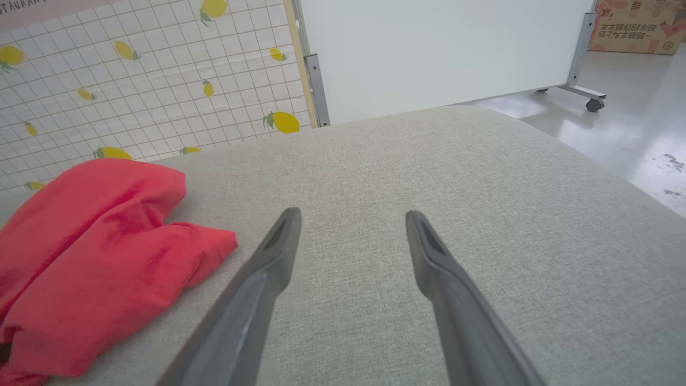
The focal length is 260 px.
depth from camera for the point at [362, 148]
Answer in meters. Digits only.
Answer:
0.341
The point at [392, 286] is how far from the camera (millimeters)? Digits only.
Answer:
179
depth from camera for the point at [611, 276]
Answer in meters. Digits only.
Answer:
0.171
